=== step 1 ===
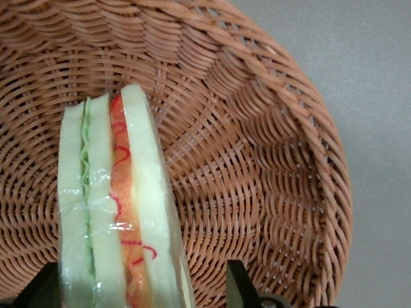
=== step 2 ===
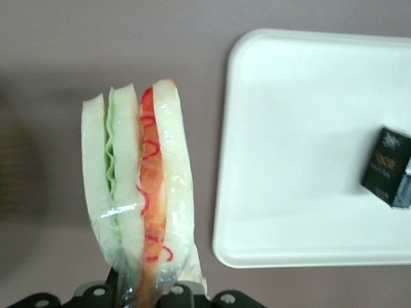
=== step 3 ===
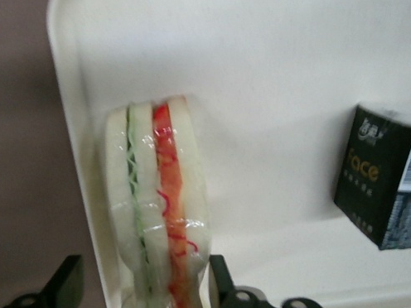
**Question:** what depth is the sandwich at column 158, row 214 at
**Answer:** 6.1 in

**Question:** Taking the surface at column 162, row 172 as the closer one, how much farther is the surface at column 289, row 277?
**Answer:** 3.9 in

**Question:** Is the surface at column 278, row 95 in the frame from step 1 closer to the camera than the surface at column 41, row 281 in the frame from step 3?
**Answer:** yes

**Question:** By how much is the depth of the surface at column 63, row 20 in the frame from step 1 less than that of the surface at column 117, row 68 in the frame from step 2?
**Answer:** 5.6 in

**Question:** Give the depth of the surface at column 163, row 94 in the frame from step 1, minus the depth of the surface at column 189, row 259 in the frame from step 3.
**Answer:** 1.5 in

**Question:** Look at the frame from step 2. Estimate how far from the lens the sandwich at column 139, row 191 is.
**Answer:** 4.8 in

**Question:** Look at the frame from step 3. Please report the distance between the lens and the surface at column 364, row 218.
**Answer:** 8.1 in

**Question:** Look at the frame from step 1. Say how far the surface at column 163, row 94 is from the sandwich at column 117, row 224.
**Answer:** 3.5 in

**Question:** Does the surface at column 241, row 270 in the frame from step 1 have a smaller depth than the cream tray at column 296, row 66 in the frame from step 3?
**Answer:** yes

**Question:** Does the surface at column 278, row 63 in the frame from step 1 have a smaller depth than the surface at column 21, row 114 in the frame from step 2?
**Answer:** yes

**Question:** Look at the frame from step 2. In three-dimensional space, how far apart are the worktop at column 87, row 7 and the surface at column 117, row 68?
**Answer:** 2.3 in

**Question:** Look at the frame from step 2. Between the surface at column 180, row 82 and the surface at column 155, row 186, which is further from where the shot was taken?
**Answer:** the surface at column 180, row 82

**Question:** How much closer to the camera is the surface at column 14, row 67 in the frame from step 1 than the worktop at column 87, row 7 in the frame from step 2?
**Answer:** 3.9 in

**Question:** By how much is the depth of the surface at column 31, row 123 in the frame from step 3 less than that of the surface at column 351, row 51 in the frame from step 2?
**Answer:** 5.4 in

